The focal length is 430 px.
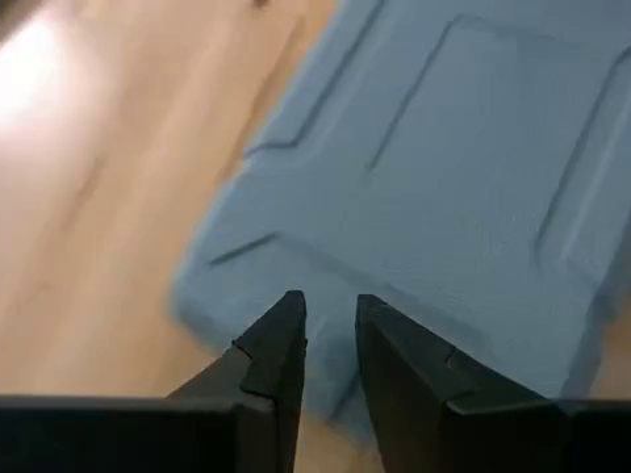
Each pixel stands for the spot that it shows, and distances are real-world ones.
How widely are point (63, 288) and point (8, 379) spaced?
1.94 inches

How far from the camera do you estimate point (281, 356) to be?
0.232ft

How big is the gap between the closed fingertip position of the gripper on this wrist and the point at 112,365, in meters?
0.134

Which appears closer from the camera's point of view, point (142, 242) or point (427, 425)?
point (427, 425)

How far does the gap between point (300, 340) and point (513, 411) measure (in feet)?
0.151

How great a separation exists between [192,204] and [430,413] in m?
0.176

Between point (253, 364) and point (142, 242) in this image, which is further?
point (142, 242)

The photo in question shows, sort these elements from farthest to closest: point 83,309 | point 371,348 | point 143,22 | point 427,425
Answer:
point 143,22, point 83,309, point 371,348, point 427,425

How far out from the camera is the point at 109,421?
0.034 metres

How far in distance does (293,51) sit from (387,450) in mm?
210

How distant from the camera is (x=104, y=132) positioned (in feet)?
0.761

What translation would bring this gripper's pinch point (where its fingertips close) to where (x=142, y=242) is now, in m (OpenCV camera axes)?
(-0.090, -0.017, 0.100)

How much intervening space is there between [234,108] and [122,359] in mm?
140

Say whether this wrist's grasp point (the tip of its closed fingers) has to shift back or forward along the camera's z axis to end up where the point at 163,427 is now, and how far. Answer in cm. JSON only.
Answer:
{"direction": "back", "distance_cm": 7.5}

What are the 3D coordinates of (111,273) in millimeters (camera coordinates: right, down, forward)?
(-102, 19, 206)

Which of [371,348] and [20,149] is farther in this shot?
[20,149]

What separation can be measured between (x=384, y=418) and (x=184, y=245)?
0.150 meters

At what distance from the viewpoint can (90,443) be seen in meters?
0.035

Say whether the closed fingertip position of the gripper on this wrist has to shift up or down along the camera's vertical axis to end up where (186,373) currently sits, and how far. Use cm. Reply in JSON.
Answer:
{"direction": "down", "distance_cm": 4.2}

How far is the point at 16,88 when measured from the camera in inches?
9.74

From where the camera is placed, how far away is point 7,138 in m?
0.237

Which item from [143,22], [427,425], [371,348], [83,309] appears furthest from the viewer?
[143,22]

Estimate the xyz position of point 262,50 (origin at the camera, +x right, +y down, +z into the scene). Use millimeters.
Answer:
(-30, -105, 238)

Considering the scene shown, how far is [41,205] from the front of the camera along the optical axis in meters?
0.221

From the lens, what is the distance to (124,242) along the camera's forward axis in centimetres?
21.0

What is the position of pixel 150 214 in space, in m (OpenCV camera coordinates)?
(-0.085, -0.011, 0.214)

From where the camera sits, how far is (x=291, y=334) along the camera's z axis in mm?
81
